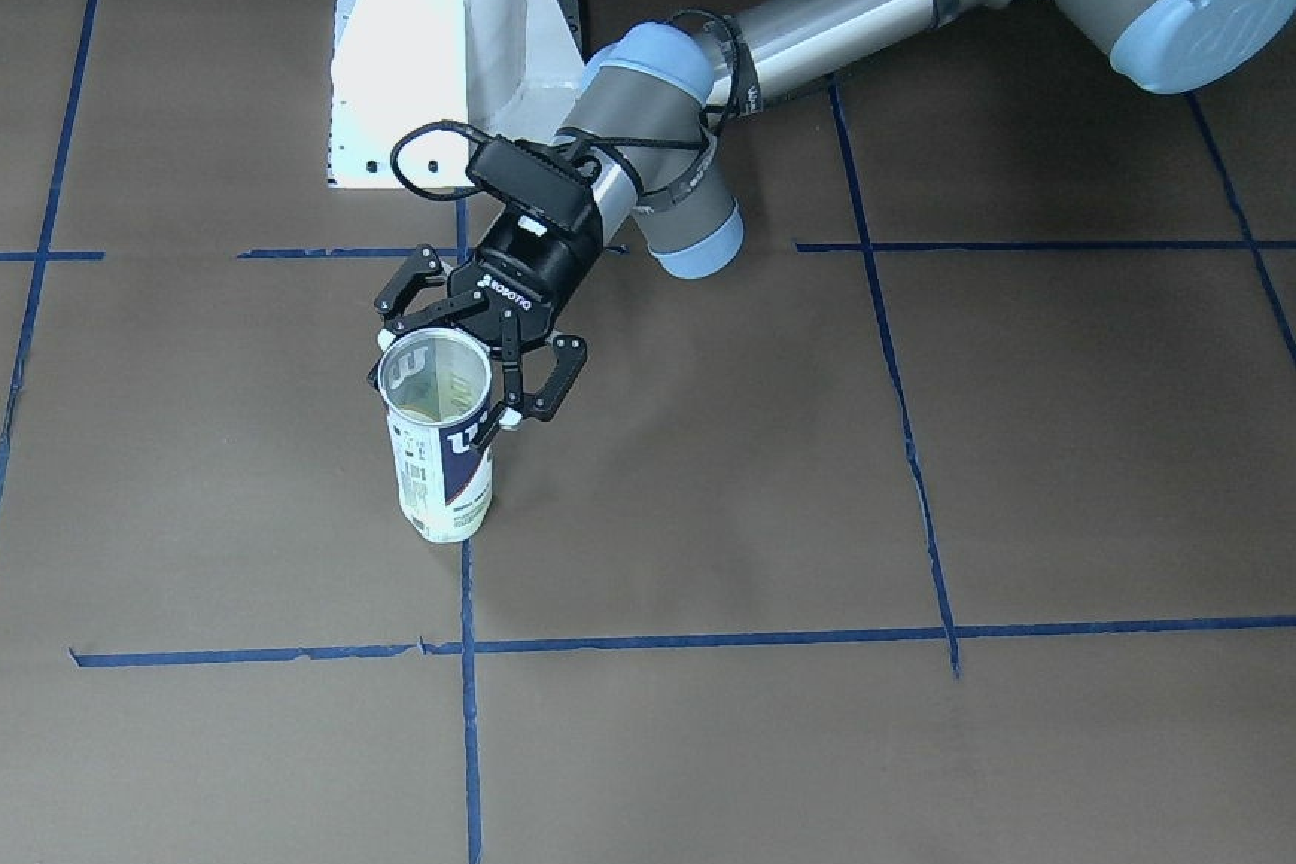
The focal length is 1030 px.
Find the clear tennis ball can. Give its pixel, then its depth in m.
(435, 382), 0.764 m
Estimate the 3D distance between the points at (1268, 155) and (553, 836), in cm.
103.2
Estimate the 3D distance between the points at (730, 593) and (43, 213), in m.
0.739
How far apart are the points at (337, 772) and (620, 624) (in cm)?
25.3
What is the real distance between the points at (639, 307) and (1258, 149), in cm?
70.3
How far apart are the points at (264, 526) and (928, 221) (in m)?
0.715
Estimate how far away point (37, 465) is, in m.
0.884
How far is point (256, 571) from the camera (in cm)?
85.2
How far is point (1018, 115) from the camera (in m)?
1.108
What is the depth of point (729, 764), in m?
0.806
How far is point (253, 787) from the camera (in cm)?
78.0
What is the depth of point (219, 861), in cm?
75.9
